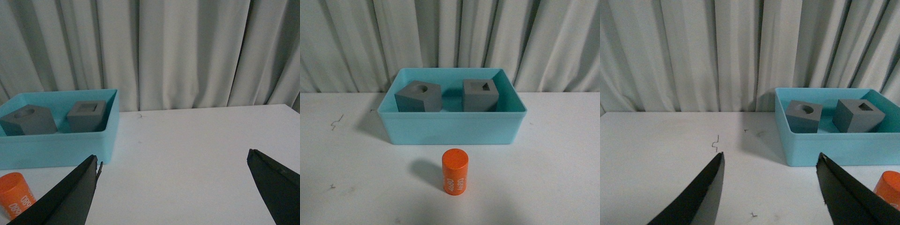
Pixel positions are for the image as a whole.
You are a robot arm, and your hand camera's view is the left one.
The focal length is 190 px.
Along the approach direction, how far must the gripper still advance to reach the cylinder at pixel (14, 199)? approximately 4.9 in
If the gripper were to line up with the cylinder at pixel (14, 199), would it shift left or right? left
